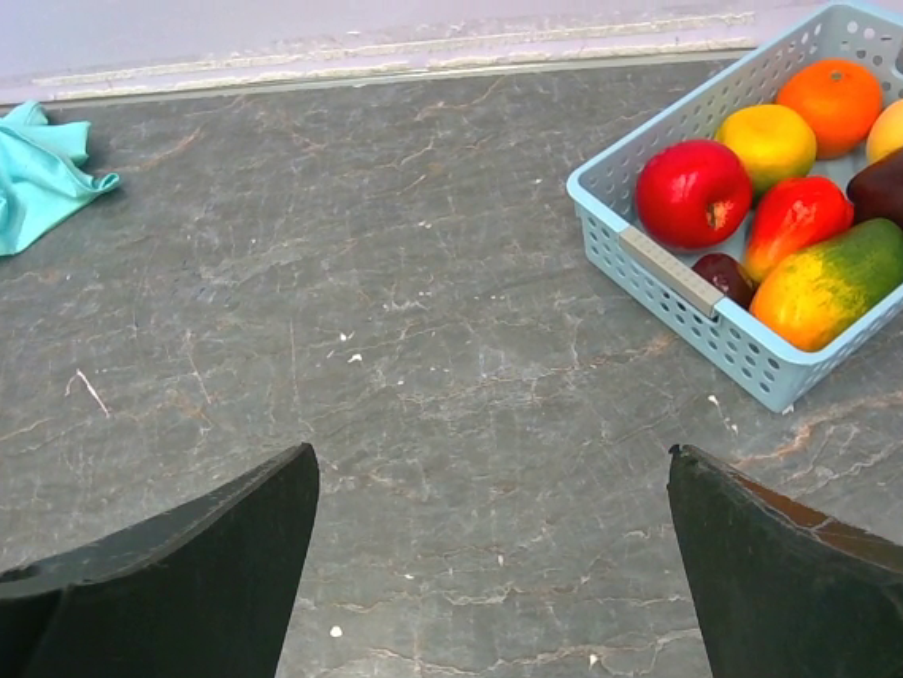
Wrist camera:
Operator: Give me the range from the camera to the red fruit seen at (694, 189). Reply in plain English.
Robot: In this image, the depth of the red fruit seen at (694, 189) is roughly 42.5 cm.
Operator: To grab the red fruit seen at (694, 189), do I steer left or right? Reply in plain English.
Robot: In the photo, the red fruit seen at (694, 189) is found to the right of the gripper.
